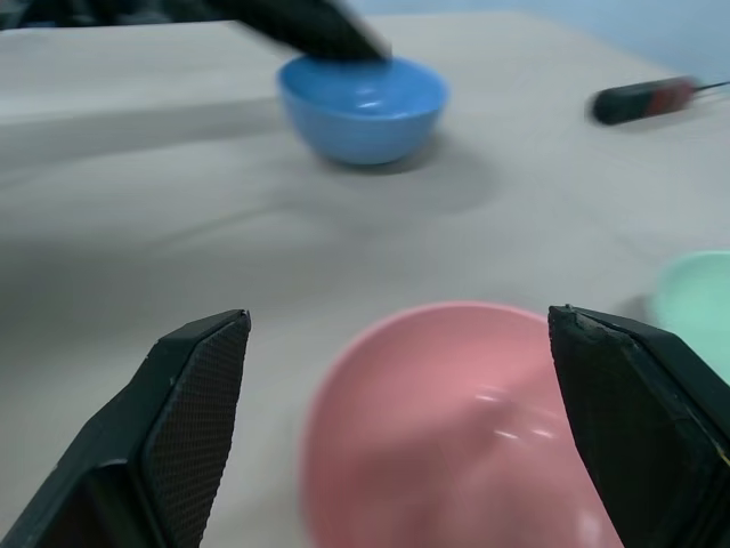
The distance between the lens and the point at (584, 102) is 50.3 cm.
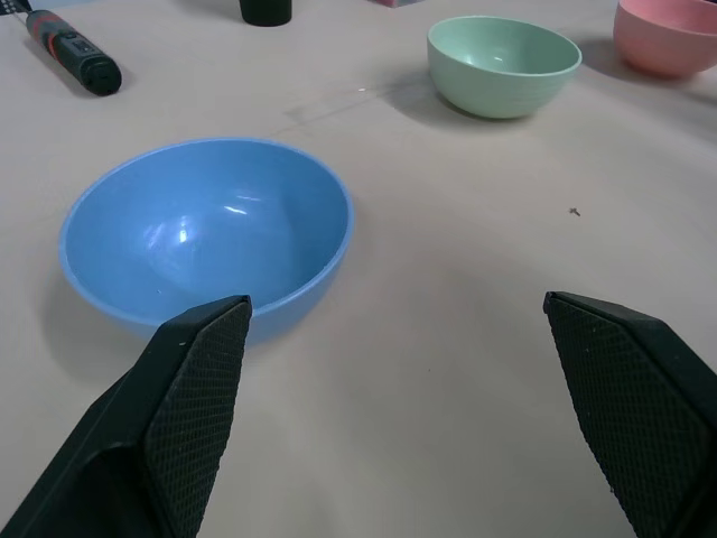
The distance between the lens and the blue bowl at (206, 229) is 27.0 cm.
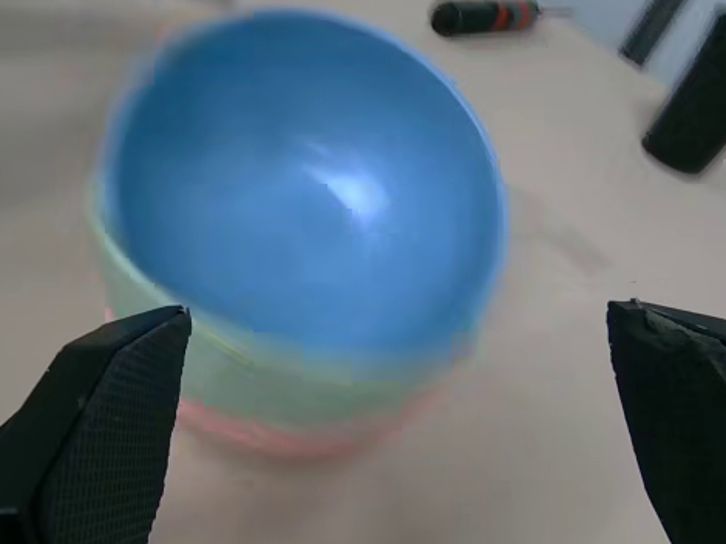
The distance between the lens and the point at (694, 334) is 8.0 cm.
